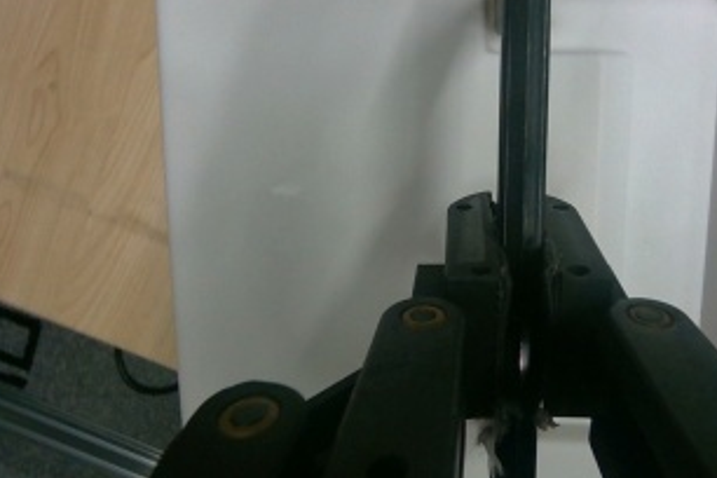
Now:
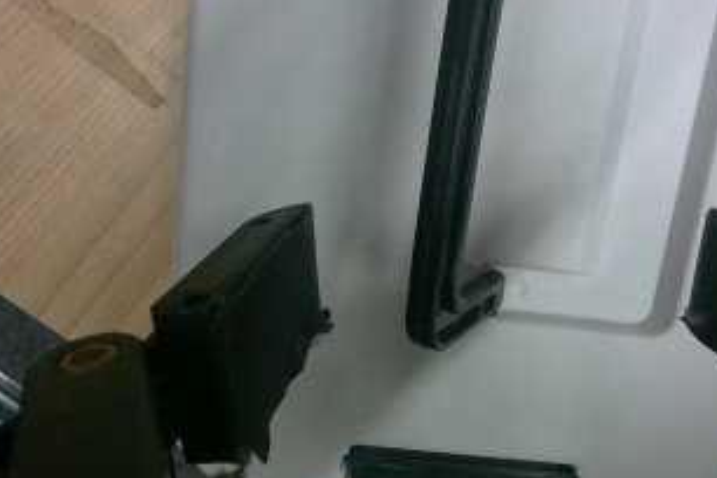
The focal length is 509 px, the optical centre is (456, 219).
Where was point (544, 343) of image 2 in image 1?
hidden
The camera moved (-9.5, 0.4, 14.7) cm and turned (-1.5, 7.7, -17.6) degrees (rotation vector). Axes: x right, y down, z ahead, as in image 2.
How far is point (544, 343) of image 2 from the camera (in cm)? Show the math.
Same point in image 1: hidden, so can't triangulate
Depth by eye ≈ 15.1 cm
